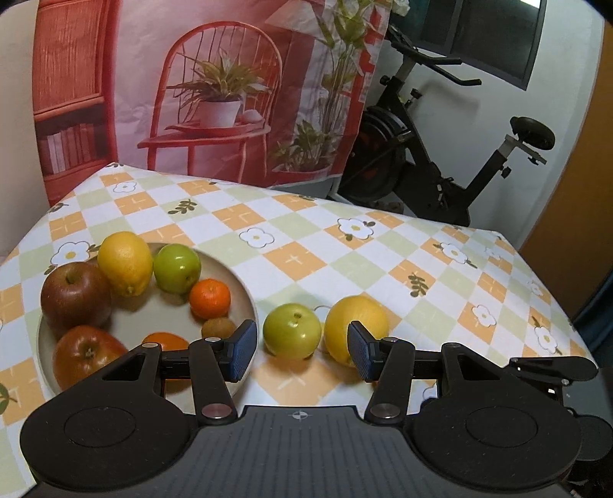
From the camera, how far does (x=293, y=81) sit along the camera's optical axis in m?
0.848

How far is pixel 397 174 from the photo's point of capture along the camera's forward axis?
1.280 metres

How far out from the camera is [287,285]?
0.305 meters

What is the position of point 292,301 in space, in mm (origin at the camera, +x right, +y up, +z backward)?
(-8, -43, -289)

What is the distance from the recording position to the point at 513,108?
0.940 meters

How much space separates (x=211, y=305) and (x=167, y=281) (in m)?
0.048

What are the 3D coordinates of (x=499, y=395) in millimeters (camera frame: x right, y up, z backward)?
(51, -35, -54)

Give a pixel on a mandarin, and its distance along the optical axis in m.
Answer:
[210, 298], 0.232 m

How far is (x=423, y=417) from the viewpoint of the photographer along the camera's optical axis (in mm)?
53

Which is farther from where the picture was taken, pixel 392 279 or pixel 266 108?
pixel 266 108

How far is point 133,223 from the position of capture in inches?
12.97

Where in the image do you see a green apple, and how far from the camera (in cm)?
(291, 331), 21.5 cm

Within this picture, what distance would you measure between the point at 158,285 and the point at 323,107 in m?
1.008

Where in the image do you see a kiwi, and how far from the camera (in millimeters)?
(218, 327), 210 millimeters

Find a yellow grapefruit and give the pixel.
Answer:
[358,318]

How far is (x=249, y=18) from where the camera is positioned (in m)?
0.585

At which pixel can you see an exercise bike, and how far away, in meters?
[413,181], 1.243 meters

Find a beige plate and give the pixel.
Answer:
(245,295)

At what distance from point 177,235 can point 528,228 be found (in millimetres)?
1505

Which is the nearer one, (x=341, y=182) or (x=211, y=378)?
(x=211, y=378)

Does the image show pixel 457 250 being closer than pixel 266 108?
Yes

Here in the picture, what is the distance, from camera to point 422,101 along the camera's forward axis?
1283 millimetres

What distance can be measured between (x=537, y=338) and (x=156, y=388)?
18.44 inches
